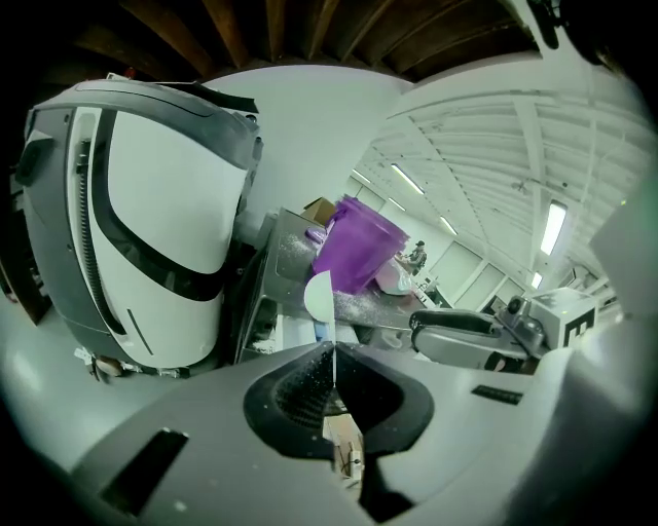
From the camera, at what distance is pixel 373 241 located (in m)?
0.255

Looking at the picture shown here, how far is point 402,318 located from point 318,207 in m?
0.881

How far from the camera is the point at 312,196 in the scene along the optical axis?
145.7cm

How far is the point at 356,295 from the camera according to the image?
0.336m

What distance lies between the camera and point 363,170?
4.351 m

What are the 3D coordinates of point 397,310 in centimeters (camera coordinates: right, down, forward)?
(17.5, 12.1, 38.5)

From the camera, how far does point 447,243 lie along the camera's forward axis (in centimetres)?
484.3

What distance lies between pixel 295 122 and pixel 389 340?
1569mm

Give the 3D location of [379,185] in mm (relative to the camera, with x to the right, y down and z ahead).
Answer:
(1548, -2541, 4512)

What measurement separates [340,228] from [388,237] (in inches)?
3.33

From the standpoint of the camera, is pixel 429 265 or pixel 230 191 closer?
pixel 230 191

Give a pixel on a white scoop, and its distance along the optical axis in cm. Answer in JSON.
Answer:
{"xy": [319, 300], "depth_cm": 13.3}

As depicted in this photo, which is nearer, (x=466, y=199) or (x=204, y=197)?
(x=204, y=197)

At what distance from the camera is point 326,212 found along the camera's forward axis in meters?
1.159

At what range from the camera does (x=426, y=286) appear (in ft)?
16.405

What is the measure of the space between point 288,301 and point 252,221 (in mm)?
1452

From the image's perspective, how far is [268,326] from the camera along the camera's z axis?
0.800ft

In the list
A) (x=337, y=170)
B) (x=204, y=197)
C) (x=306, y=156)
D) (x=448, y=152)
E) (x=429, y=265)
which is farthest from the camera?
(x=429, y=265)
